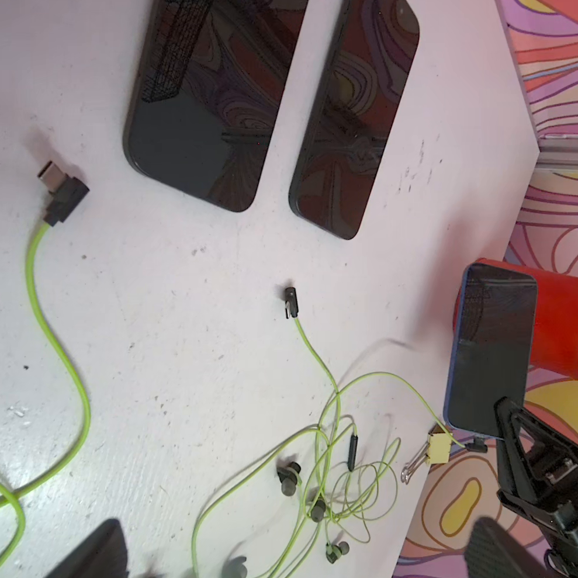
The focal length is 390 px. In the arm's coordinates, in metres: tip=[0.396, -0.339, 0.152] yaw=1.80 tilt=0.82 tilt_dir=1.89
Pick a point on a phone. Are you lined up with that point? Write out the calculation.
Phone: at (224, 28)
Where the gripper would land if lowered vertically: (81, 357)
Error right in the image ≈ 0.086 m
Error up in the image ≈ 0.129 m
Image right, in the arm's axes = (cos(yaw), sin(yaw)) = (cos(1.80), sin(1.80)) = (-0.227, 0.974)
Image up, in the arm's axes = (-sin(yaw), cos(yaw)) = (-0.974, -0.227)
Move = error right · image right + error up · image up = 0.086 · (-0.227, 0.974) + 0.129 · (-0.974, -0.227) = (-0.145, 0.054) m
Goal = tip + move = (0.396, -0.339) + (-0.145, 0.054) = (0.251, -0.285) m
Length of the move = √((-0.145)² + 0.054²) = 0.155 m
Lined up (within 0.02 m)? 0.155 ≥ 0.02, so no
